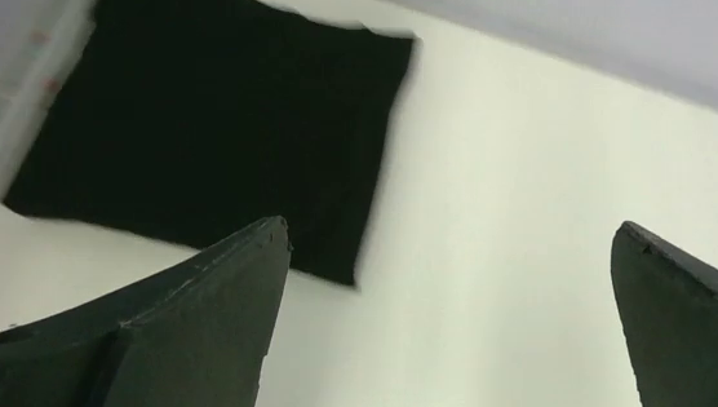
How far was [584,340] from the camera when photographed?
46.8cm

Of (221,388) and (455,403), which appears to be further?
(455,403)

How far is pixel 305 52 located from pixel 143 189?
186 mm

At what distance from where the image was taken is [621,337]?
0.473 metres

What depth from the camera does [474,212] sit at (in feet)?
1.619

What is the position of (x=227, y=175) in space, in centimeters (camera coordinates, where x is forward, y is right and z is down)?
(47.3, -10.4, -2.4)

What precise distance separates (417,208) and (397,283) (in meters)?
0.069

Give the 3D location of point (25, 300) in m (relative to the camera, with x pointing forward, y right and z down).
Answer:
(0.418, -0.223, 0.064)

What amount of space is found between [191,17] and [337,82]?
14.3 centimetres

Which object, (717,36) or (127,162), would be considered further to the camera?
(717,36)

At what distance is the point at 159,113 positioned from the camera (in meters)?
0.483

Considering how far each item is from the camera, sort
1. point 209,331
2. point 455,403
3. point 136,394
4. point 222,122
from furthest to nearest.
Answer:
point 222,122
point 455,403
point 209,331
point 136,394

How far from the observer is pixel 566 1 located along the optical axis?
53.1cm

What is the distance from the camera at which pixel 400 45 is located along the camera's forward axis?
54.6 centimetres

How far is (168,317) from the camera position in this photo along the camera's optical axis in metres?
0.095

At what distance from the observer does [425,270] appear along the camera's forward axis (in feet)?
1.535

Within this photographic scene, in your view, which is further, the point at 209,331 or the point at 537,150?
the point at 537,150

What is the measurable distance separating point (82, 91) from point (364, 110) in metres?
0.230

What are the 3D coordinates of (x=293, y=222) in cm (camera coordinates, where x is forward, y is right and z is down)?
(46.7, -5.1, 1.5)

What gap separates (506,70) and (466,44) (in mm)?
50

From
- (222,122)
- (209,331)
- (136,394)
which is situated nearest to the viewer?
(136,394)

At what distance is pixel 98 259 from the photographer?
0.435 m

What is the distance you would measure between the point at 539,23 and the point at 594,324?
0.314 metres
